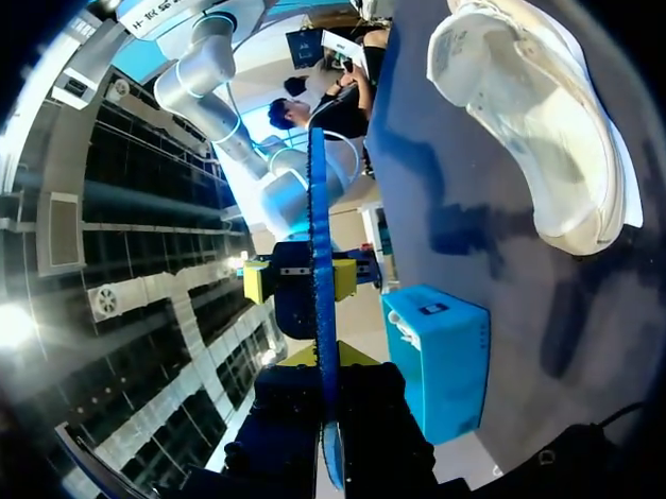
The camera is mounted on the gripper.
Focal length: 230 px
**Question:** Could you estimate how far point (377, 257) is from the camera in m? Number only.
**Answer:** 1.794

**Question:** Could you estimate how far point (407, 397) is from the camera in m? Number only.
**Answer:** 0.519

**Question:** Could you estimate how far point (218, 326) is from the camera in m? Number only.
**Answer:** 5.096

